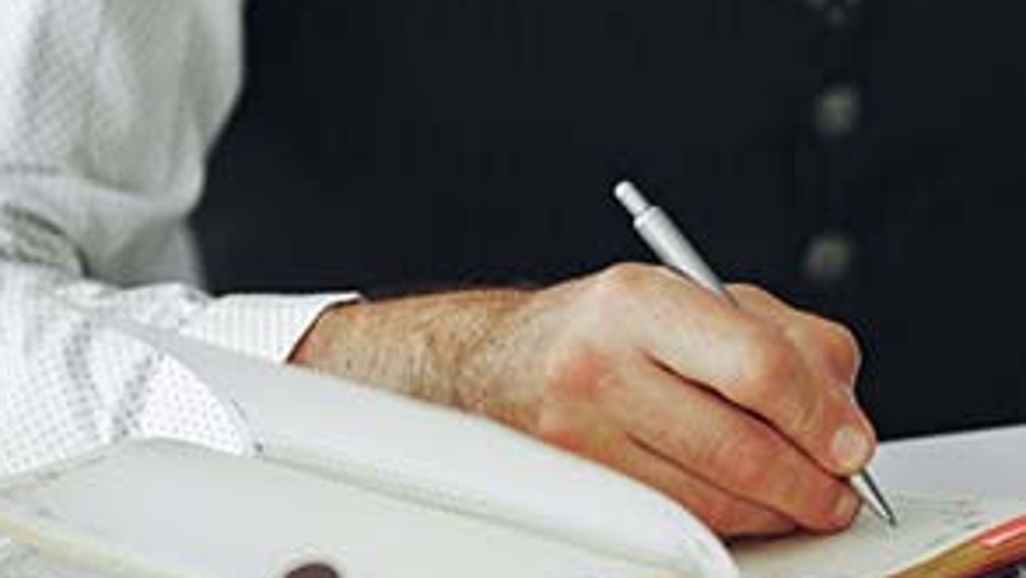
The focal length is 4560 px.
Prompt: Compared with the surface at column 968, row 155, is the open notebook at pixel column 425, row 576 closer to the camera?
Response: yep

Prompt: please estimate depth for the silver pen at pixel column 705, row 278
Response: Looks like 1.25 metres.

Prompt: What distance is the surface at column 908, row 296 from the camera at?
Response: 1.82 metres, roughly.

